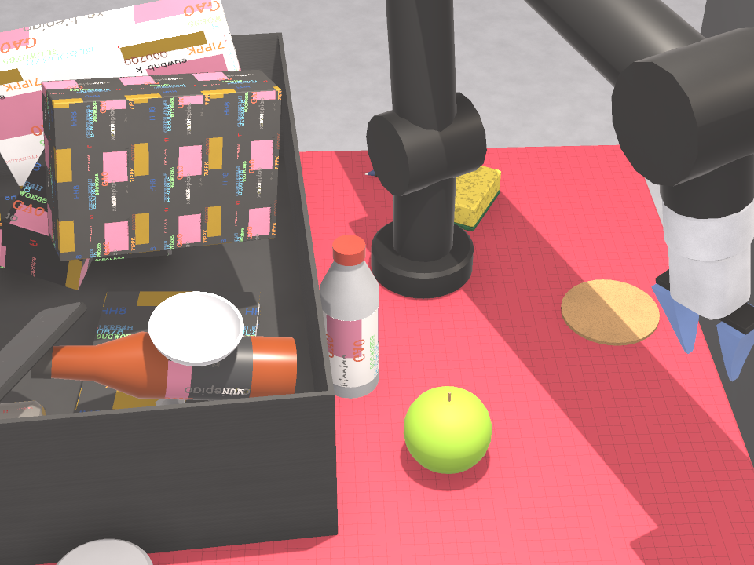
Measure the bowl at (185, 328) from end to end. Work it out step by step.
Physical size ≈ 8.2 cm
Endpoints: (148, 328), (243, 328)
Size in the image = 243 − 148 = 95 px
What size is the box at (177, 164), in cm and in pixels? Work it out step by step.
Physical size ≈ 21.0 cm
Endpoints: (45, 171), (278, 159)
Size in the image = √((278 − 45)² + (171 − 159)²) = 233 px
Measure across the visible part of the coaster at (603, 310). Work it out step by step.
Physical size ≈ 10.1 cm
Endpoints: (562, 304), (658, 320)
Size in the image = √((658 − 562)² + (320 − 304)²) = 97 px
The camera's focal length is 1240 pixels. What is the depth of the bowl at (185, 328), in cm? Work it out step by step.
Depth = focal length × physical size ÷ size in the image = 1240 × 8.2 ÷ 95 = 107.0 cm
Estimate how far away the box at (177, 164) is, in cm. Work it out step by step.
Depth = focal length × physical size ÷ size in the image = 1240 × 21.0 ÷ 233 = 111.8 cm
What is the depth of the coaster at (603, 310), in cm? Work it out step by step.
Depth = focal length × physical size ÷ size in the image = 1240 × 10.1 ÷ 97 = 129.1 cm
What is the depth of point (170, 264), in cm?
136.4
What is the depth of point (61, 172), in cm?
108.0
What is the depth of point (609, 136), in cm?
298.2
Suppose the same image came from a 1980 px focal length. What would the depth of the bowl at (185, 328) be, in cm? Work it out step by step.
Depth = focal length × physical size ÷ size in the image = 1980 × 8.2 ÷ 95 = 170.9 cm
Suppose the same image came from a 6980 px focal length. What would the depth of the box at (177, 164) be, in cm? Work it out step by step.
Depth = focal length × physical size ÷ size in the image = 6980 × 21.0 ÷ 233 = 629.1 cm
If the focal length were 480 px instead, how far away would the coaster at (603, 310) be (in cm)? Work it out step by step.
Depth = focal length × physical size ÷ size in the image = 480 × 10.1 ÷ 97 = 50.0 cm
